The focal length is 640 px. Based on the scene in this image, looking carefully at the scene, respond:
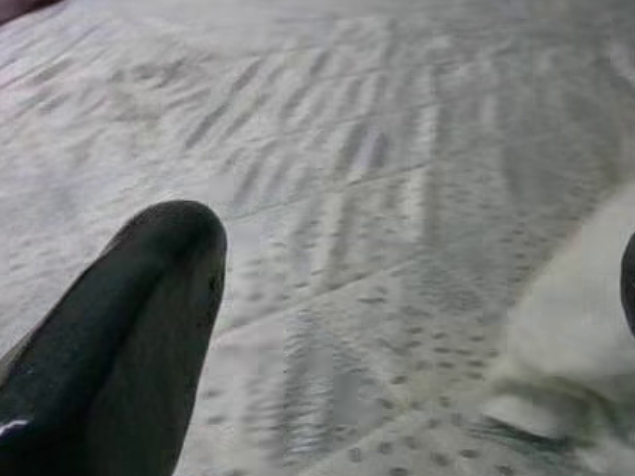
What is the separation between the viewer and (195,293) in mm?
92

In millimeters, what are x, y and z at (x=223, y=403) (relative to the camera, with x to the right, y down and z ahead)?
(-48, 85, 342)

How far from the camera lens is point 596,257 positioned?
30.7 cm

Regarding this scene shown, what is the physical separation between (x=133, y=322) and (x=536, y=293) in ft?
0.962

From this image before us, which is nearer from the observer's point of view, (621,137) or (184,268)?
(184,268)

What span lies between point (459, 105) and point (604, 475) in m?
0.445

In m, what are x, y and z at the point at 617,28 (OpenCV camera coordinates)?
(0.466, -0.326, 0.927)

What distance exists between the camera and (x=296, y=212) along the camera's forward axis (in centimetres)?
48.4

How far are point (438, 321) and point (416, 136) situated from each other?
256 millimetres

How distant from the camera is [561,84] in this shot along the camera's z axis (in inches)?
28.76

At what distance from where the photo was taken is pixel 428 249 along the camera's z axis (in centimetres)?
45.5

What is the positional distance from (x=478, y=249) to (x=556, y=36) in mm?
561

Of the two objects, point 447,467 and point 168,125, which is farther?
point 168,125

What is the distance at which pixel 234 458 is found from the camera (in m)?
0.317

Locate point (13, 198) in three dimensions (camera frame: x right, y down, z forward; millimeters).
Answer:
(-218, -30, 483)

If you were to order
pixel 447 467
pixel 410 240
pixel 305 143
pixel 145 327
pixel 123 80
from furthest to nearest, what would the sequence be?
pixel 123 80
pixel 305 143
pixel 410 240
pixel 447 467
pixel 145 327

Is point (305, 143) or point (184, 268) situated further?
point (305, 143)

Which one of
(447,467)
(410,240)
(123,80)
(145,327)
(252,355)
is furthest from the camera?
(123,80)

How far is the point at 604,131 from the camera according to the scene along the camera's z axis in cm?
63.7

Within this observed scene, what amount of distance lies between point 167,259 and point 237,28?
0.773 metres

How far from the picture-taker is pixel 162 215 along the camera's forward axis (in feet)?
0.313

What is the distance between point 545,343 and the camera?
30.7 cm

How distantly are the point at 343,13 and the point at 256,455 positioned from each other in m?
0.712
